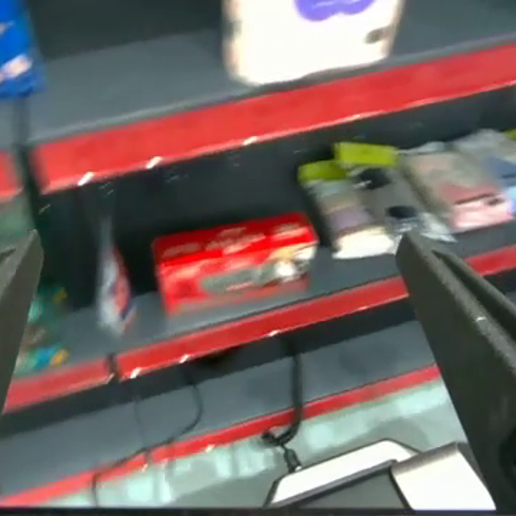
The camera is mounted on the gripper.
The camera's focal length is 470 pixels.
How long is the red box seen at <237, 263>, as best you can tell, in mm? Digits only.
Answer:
240
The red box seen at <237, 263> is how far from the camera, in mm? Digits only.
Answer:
698
